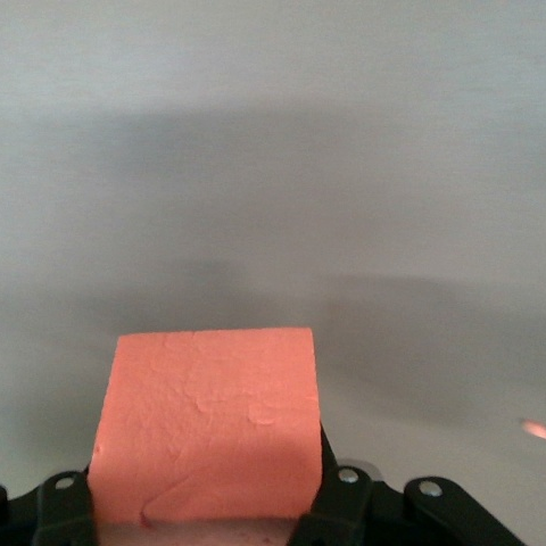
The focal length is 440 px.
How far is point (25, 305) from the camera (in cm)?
30.9
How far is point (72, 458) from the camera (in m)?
0.346
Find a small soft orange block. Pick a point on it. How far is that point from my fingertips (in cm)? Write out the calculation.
Where the fingertips would meet: at (221, 435), depth ≈ 16.4 cm
Small soft orange block: at (208, 435), depth ≈ 12.6 cm
Ahead = object depth - fingertip depth = 12.6 - 16.4 = -3.8 cm
Right of the fingertips ≈ -0.1 cm
Down from the fingertips ≈ -1.4 cm
Straight-line distance = √(ahead² + right² + down²) = √((-3.8)² + (-0.1)² + (-1.4)²) = 4.1 cm
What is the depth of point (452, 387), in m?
0.239
